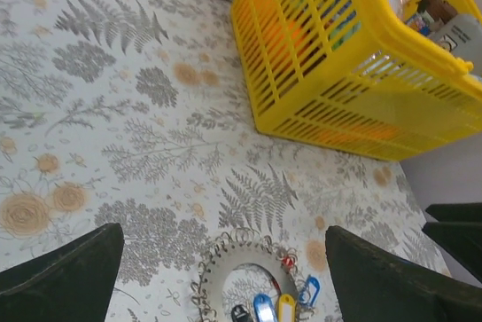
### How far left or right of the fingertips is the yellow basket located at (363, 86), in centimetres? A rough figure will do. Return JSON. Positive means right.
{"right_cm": 17}

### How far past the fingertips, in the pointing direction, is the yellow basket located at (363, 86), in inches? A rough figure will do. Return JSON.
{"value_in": 11}

